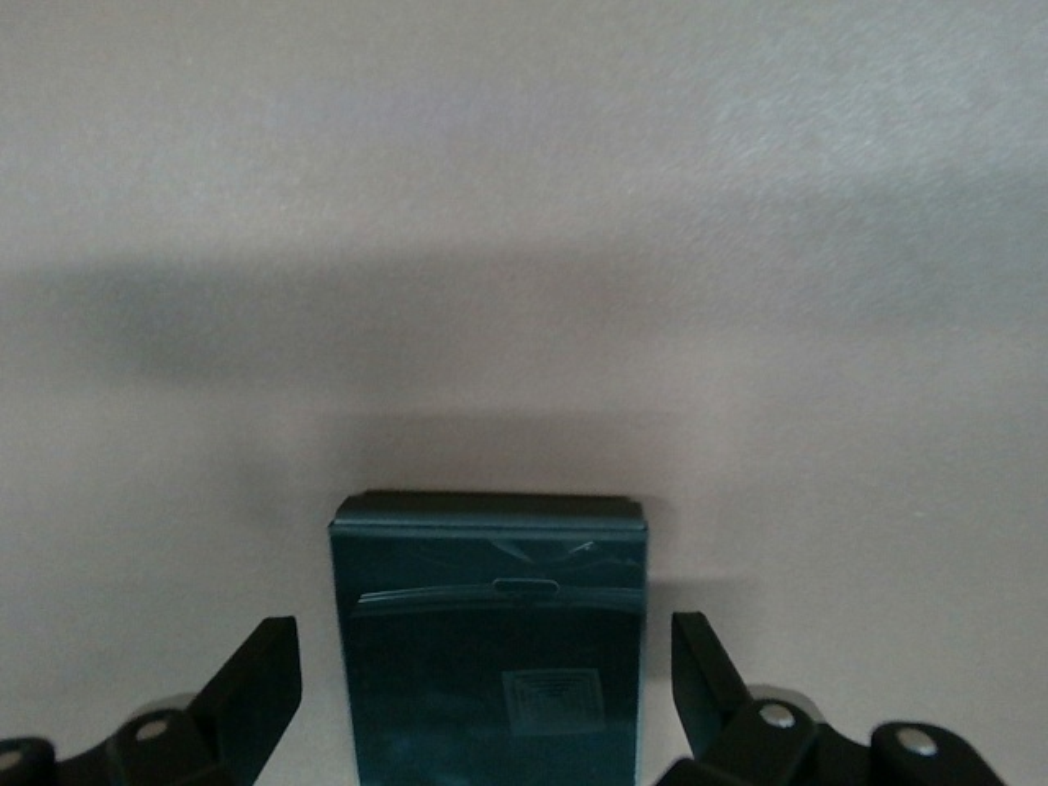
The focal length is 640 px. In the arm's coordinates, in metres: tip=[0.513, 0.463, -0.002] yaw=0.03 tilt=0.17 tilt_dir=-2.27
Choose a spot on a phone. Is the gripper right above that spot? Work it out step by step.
Phone: at (490, 639)
Where the gripper would land: (486, 626)
Error right in the image: about 0.005 m
Error up in the image: about 0.015 m, after correcting for the viewing angle (in raw pixels, the point is below the landing spot)
Image right, in the arm's axes = (cos(yaw), sin(yaw)) = (cos(0.03), sin(0.03)) = (1.000, 0.030)
Image up, in the arm's axes = (-sin(yaw), cos(yaw)) = (-0.030, 1.000)
Move = error right * image right + error up * image up = 0.005 * (1.000, 0.030) + 0.015 * (-0.030, 1.000) = (0.005, 0.015) m
Goal = tip + move = (0.513, 0.463) + (0.005, 0.015) = (0.518, 0.478) m
Distance to move = sqrt(0.005^2 + 0.015^2) = 0.016 m
Lined up (within 0.02 m)? 0.016 < 0.02, so yes
